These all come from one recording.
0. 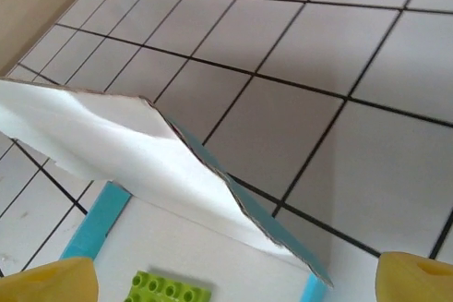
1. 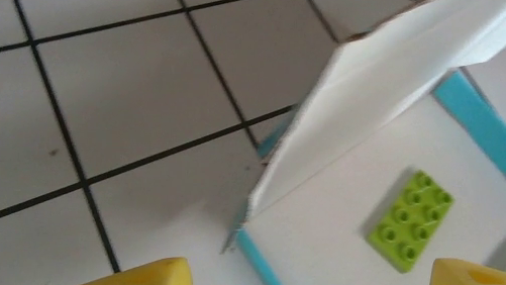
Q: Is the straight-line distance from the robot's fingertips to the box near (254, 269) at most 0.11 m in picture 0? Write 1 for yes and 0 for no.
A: 0
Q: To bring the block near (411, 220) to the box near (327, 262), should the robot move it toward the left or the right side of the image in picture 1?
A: Left.
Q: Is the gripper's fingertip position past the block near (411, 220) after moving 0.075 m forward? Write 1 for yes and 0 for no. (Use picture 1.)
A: 0
